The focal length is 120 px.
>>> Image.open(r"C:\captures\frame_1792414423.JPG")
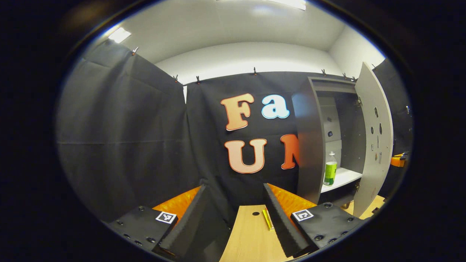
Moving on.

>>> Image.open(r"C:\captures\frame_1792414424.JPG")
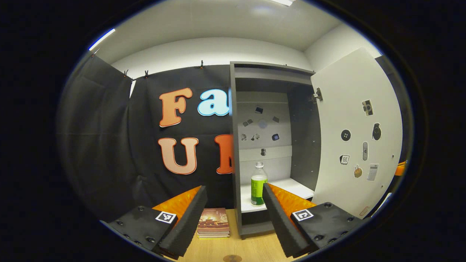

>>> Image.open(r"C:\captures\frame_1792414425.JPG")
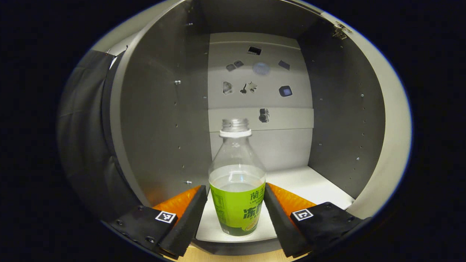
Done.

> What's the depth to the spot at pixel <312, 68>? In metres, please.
I'd estimate 0.300m.
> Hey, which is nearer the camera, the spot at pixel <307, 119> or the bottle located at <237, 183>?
Closer: the bottle located at <237, 183>
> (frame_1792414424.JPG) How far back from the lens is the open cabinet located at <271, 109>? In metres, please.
Roughly 0.703m from the viewpoint.
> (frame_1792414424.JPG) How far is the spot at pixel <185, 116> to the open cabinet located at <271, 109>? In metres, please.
My estimate is 0.593m.
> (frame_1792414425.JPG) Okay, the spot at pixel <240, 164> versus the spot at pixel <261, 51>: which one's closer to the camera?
Looks like the spot at pixel <240, 164>.
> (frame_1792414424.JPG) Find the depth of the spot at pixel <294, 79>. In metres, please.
Roughly 0.424m.
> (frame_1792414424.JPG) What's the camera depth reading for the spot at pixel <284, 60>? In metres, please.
The camera is 1.142m from the spot at pixel <284, 60>.
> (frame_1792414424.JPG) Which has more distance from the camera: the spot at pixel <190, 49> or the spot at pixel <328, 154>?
The farther one is the spot at pixel <190, 49>.
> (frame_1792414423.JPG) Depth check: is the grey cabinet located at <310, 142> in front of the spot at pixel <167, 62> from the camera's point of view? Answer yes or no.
Yes
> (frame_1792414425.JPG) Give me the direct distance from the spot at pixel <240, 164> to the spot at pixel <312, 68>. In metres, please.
approx 0.448m
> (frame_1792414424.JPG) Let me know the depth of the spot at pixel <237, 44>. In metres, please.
Somewhere near 1.078m.
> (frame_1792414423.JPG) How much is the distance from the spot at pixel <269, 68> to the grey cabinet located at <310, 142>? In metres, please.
Estimated: 0.903m.
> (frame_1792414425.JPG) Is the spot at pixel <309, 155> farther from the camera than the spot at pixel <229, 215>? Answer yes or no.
Yes
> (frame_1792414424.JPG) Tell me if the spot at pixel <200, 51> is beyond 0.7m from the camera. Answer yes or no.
Yes
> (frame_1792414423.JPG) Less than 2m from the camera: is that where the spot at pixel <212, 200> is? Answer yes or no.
Yes
